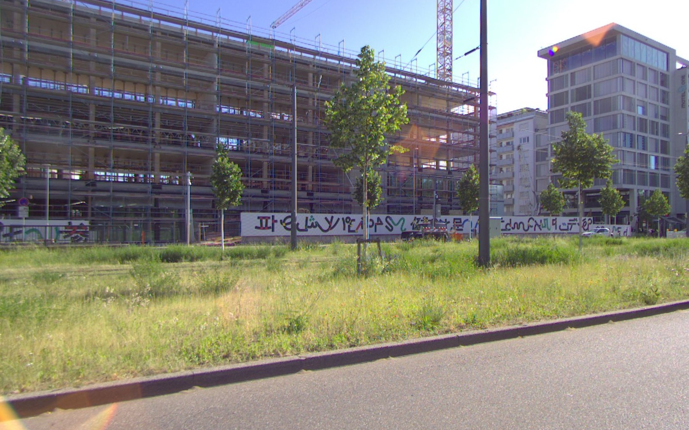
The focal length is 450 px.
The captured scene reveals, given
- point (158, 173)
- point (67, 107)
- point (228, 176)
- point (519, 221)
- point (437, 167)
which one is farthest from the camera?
point (437, 167)

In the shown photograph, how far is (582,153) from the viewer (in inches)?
662

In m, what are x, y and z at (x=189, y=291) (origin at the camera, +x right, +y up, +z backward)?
(-2.87, -1.36, -8.28)

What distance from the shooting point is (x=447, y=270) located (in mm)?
10359

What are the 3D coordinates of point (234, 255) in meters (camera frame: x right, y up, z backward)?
(-5.01, -1.75, -20.31)

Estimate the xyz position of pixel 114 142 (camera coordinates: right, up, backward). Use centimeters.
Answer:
(-2004, 608, -3909)

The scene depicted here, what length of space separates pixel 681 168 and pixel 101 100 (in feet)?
142

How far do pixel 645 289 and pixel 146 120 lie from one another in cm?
4948

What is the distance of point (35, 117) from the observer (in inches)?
1738

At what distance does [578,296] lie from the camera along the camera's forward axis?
7.67 m

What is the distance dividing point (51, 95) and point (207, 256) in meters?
29.5

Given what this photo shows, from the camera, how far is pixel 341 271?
36.1 feet

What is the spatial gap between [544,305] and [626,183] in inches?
3330

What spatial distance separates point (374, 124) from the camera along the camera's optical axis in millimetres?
11277

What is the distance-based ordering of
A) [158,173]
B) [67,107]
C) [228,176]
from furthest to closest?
[158,173] → [67,107] → [228,176]

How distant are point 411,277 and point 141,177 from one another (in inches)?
1820

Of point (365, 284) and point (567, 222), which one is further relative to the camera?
point (567, 222)

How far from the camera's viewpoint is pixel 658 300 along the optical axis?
7480 mm

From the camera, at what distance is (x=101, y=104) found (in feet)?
136

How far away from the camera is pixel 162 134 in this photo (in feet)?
141

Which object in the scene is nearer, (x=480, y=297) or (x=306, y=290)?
(x=480, y=297)

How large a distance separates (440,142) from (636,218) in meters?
40.2

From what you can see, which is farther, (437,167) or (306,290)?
(437,167)
